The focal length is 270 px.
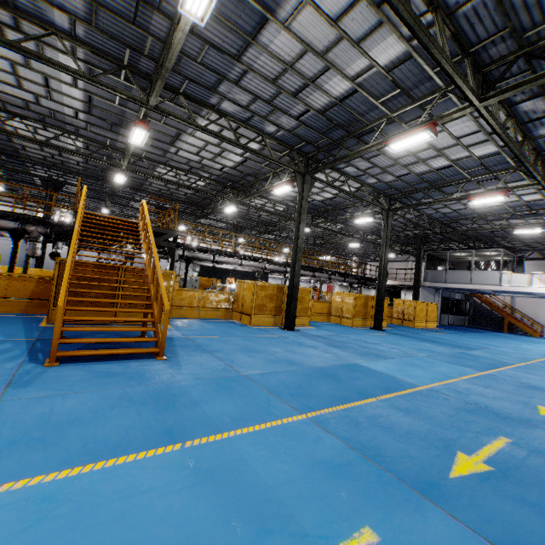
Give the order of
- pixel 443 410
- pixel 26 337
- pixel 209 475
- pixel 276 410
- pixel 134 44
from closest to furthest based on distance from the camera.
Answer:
pixel 209 475
pixel 276 410
pixel 443 410
pixel 26 337
pixel 134 44

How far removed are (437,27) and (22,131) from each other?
20180 mm

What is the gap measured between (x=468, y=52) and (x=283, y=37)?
16.8 ft

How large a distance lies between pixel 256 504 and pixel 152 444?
149 centimetres

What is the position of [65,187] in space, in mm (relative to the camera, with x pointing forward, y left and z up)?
(25719, 19570, 7997)

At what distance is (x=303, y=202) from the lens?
45.8 ft

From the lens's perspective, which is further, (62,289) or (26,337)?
(26,337)

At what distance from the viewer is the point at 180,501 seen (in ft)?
8.21

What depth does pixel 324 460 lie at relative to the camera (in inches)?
133

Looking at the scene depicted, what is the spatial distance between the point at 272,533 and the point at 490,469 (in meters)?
3.14

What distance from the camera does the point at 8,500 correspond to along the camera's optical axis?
2.32 metres

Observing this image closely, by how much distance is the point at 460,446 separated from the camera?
4066mm

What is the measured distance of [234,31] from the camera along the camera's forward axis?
25.3 ft

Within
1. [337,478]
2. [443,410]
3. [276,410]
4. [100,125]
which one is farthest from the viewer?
[100,125]

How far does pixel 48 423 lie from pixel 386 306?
810 inches

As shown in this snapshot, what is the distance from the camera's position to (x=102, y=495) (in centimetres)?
248

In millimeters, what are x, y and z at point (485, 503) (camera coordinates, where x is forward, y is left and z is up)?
(2922, -2287, -2479)

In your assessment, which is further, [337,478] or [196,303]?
[196,303]

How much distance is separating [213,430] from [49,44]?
12.8 meters

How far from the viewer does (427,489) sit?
3049mm

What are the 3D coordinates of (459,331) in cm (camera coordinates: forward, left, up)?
(2380, -1632, -517)

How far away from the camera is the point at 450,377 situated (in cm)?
798
